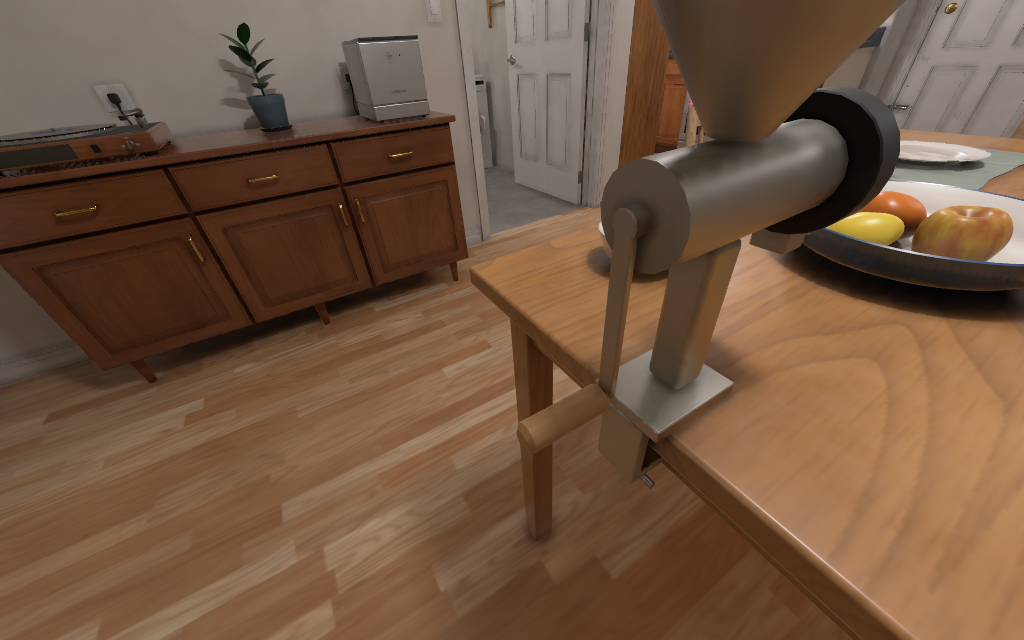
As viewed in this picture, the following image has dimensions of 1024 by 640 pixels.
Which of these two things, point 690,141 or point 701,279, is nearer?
point 701,279

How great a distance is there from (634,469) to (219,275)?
1.64 metres

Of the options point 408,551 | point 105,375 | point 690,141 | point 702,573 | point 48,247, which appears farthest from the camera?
point 105,375

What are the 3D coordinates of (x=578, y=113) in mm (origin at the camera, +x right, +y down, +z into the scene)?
(459, -1425, 2544)

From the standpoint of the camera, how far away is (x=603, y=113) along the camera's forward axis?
2463 millimetres

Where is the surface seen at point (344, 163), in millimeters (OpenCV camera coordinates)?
(-649, -606, 1429)

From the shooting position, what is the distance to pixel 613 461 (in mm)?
342

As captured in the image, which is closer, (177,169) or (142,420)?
(177,169)

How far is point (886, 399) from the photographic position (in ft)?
0.98

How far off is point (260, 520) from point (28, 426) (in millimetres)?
1142

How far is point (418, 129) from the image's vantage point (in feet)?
5.01

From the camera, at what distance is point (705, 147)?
0.20m

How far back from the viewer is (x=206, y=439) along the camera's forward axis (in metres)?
1.25

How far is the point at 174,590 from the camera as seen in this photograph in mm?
887

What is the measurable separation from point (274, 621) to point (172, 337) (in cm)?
113.6

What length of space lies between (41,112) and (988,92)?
528.8 centimetres

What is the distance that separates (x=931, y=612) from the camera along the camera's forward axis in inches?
7.44

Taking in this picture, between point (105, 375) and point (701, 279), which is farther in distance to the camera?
point (105, 375)

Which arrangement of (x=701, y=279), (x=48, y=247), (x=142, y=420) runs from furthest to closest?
(x=142, y=420) > (x=48, y=247) > (x=701, y=279)

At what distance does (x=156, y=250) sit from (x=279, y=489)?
3.047ft

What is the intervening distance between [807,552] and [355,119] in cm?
195.2

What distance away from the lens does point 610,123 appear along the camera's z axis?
2.55 metres

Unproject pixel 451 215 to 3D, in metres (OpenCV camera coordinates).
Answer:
(-0.290, -0.501, 1.769)
